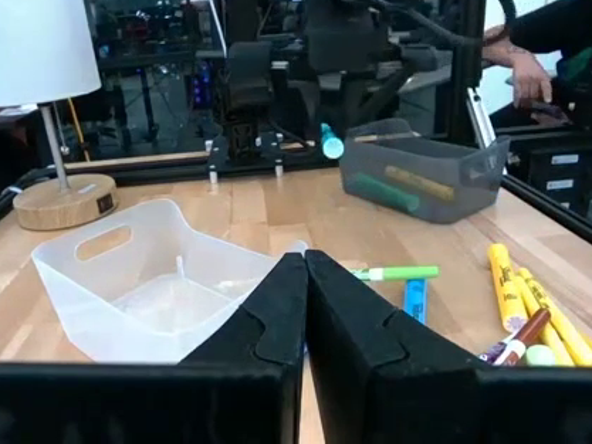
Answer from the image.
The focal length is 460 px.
camera to the yellow marker at x=513, y=315 distance pls
Answer in mm. Number only.
364
Distance from the jaw tips to the yellow highlighter at x=551, y=339 along the approach axis, in mm? Number only.
183
need to line the fingers up with the yellow marker at x=513, y=315, which way, left or right?
right
lateral delta fingertips to the yellow highlighter at x=551, y=339
Answer in mm. Number only. Positive means right.
202
